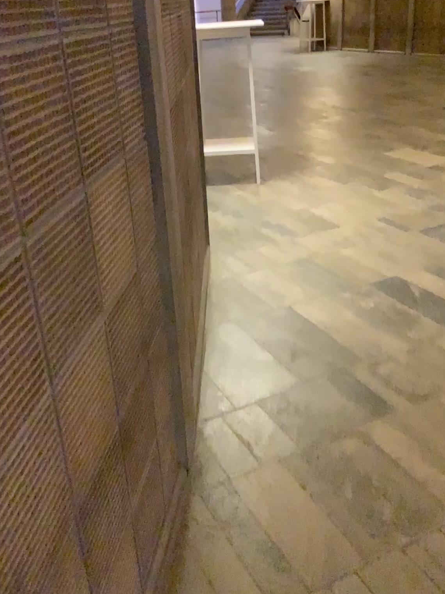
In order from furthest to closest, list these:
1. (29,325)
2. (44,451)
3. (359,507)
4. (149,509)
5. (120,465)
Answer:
(359,507), (149,509), (120,465), (44,451), (29,325)

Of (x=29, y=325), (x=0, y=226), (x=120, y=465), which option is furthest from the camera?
(x=120, y=465)

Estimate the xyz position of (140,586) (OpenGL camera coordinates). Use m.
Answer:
(-0.20, -0.69, -1.52)

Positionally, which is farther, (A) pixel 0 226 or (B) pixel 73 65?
(B) pixel 73 65

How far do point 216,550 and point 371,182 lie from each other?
3.53 m

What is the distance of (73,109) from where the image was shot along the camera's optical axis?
1.04 m

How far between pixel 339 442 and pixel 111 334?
3.55ft

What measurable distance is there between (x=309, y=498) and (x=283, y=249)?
6.44 ft

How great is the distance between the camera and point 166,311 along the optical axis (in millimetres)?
1741

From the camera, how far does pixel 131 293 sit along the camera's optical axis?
4.67 feet

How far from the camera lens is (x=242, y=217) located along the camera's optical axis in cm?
416

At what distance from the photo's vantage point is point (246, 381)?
7.93ft

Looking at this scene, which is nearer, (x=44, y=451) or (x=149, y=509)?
(x=44, y=451)

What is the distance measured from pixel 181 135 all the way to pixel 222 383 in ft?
3.82

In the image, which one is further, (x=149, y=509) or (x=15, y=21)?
(x=149, y=509)

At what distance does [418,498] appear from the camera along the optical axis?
183 cm

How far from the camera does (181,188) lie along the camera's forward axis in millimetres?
2746

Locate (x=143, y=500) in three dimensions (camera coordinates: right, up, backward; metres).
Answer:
(-0.20, -0.51, -1.56)

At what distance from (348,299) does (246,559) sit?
1.59 meters

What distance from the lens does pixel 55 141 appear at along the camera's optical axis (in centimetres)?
97

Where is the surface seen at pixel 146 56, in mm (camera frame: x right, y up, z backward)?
(-177, 558, -1422)

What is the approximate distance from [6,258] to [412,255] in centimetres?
293

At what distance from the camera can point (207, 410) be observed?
2.26 meters
